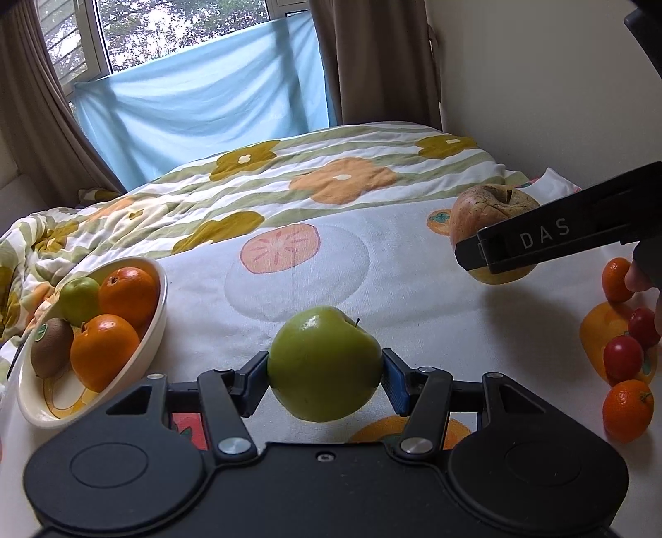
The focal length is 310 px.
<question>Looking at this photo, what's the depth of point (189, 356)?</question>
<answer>22 centimeters.</answer>
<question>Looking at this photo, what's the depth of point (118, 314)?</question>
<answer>22 centimeters.</answer>
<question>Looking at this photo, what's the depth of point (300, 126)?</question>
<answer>142 centimeters.</answer>
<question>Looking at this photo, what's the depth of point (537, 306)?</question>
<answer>20 centimeters.</answer>
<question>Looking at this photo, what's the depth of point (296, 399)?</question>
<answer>12 centimeters.</answer>
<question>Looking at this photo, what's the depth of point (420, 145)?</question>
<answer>94 centimeters.</answer>
